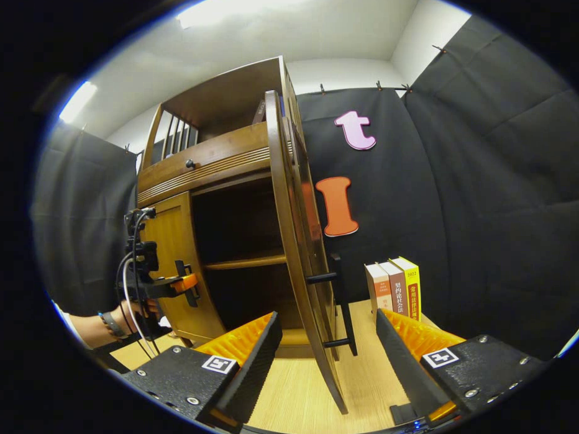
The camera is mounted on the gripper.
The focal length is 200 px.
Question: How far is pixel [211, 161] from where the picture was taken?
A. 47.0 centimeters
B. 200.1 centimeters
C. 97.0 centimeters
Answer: A. 47.0 centimeters

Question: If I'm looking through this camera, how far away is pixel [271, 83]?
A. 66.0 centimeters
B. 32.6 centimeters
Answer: A. 66.0 centimeters

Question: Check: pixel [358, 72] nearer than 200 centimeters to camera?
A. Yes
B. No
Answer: A. Yes

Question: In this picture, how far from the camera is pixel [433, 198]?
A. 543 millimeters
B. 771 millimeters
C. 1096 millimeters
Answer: B. 771 millimeters

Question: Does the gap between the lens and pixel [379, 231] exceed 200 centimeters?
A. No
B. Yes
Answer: A. No

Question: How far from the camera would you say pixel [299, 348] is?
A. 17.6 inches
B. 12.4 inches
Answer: A. 17.6 inches

